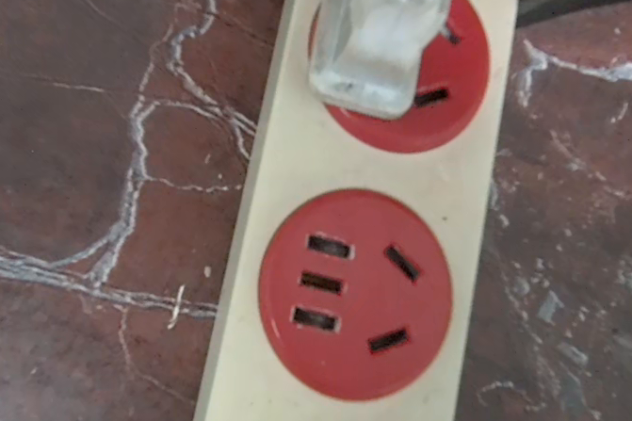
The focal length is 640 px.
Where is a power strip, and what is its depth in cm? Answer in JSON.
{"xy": [260, 414], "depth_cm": 11.1}
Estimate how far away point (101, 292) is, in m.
0.142
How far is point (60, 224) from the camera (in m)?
0.143
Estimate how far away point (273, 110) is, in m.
0.118
